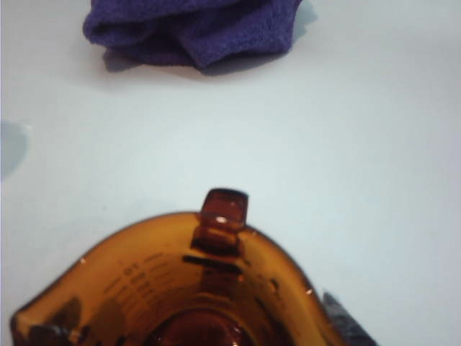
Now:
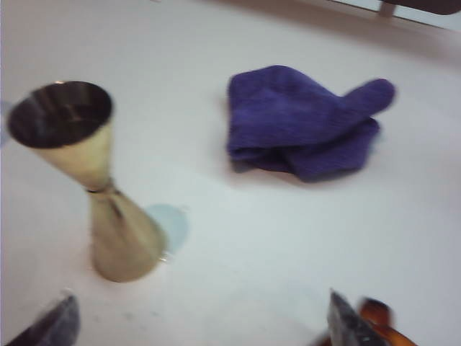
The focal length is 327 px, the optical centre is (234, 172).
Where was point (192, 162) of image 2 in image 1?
[45, 64]
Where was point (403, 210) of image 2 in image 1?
[340, 95]
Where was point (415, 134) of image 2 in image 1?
[353, 11]
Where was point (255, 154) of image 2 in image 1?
[128, 36]
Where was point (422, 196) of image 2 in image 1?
[364, 76]
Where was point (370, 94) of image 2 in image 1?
out of view
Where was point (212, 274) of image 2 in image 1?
[56, 205]
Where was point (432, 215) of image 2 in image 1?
[378, 96]
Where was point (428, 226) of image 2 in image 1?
[374, 110]
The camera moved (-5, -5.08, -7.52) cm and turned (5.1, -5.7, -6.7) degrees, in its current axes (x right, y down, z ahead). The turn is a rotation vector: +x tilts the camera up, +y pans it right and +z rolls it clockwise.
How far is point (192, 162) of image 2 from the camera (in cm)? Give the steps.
Match in image 1: (45, 64)
Lens distortion: small
Corrected for the turn = (45, 64) rotated by (-5.1, 5.7, 6.7) degrees = (101, 82)
Parallax in x = 101 − 192 = -91 px
Pixels from centre = 101 − 234 = -133 px
Depth = (focal length × move right − pixels from centre × move ahead) / parallax = (327 × (-5) − (-133) × (-7.52)) / (-91) = (-1635 − 1000.16) / (-91) = -2635.16 / (-91) = 29.0 cm
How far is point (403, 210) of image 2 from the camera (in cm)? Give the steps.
Match in image 1: (340, 95)
Lens distortion: small
Corrected for the turn = (340, 95) rotated by (-5.1, 5.7, 6.7) degrees = (382, 138)
Parallax in y = 138 − 210 = -72 px
Pixels from centre = 138 − 172 = -34 px
Depth = (focal length × move down − pixels from centre × move ahead) / parallax = (327 × (-5.08) − (-34) × (-7.52)) / (-72) = (-1661.16 − 255.68) / (-72) = -1916.84 / (-72) = 26.6 cm
